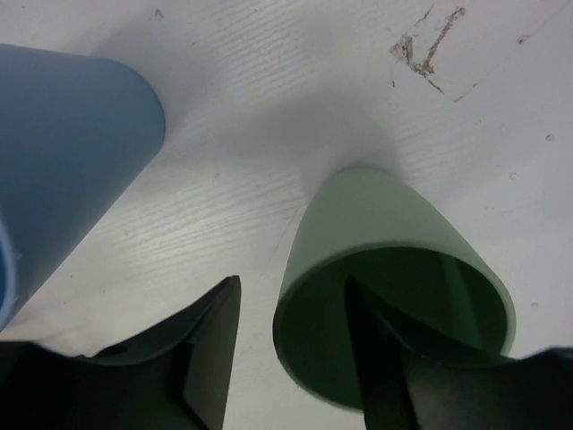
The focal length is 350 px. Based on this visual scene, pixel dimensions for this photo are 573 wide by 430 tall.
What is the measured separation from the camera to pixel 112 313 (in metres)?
0.26

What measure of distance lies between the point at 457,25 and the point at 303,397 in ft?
0.92

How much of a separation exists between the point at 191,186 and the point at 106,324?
0.454 feet

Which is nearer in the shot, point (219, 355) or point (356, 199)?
point (219, 355)

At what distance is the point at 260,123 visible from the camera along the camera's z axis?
0.18m

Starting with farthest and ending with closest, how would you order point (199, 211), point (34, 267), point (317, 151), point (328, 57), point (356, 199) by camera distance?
point (199, 211), point (317, 151), point (328, 57), point (356, 199), point (34, 267)

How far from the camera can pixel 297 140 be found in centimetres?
18.8

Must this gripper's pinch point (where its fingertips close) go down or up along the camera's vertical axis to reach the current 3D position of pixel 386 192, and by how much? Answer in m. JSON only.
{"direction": "up", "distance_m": 0.030}

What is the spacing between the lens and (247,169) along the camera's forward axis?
0.647 feet

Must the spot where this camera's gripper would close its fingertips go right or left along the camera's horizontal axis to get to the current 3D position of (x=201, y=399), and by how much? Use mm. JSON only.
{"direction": "left", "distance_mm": 22}

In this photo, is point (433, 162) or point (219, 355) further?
point (433, 162)

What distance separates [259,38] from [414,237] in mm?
122

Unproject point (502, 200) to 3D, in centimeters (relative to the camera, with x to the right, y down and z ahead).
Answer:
(12.0, -1.2, 20.0)

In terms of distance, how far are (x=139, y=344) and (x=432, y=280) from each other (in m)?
0.14

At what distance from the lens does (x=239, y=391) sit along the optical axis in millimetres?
293

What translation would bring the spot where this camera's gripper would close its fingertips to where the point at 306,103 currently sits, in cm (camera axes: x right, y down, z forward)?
(0.8, -7.7, 2.9)

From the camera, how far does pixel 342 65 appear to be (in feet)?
0.56

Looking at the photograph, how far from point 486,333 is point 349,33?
140 millimetres

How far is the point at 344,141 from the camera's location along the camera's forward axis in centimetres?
18.7

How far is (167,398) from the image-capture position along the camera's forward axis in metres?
0.07

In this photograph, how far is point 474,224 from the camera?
0.21 metres

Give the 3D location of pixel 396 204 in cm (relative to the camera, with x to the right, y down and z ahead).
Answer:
(3.8, -0.6, 13.2)

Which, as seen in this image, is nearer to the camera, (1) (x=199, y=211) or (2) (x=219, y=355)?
(2) (x=219, y=355)

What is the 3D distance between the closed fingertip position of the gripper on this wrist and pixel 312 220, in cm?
2.0

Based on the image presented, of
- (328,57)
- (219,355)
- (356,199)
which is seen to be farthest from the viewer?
(328,57)

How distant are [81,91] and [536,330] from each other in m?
0.30

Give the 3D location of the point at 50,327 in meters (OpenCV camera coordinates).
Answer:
(-0.185, 0.081, 0.265)
